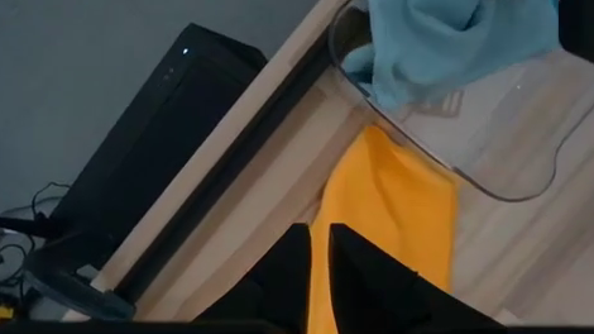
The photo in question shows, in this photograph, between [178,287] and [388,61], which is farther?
[178,287]

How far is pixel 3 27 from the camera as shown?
1184 millimetres

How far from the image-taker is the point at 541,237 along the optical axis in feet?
1.161

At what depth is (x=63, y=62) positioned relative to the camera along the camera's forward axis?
1189 mm

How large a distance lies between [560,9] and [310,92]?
189 millimetres

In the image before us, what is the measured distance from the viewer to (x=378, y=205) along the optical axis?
0.343 metres

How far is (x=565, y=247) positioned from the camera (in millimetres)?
354

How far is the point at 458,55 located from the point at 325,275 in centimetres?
19.3

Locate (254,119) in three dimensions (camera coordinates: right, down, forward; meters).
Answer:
(-0.036, -0.039, 0.343)

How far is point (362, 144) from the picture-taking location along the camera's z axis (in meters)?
0.341

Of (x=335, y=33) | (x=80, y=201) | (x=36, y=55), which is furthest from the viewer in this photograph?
(x=36, y=55)

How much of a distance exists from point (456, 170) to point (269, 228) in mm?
169

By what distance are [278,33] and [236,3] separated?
0.494ft

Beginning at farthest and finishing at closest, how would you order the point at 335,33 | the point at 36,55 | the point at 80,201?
the point at 36,55 → the point at 80,201 → the point at 335,33

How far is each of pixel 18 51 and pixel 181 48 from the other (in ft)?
2.616

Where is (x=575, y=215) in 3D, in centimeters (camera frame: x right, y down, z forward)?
(24.0, 4.2, 35.3)

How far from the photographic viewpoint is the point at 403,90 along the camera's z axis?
0.996 feet

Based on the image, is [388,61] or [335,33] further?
[335,33]

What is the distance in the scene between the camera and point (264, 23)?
1.193 metres

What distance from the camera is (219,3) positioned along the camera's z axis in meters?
1.193

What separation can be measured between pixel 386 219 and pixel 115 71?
1.093 m

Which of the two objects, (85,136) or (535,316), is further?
(85,136)

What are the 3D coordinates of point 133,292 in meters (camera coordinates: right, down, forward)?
(-0.140, 0.108, 0.344)
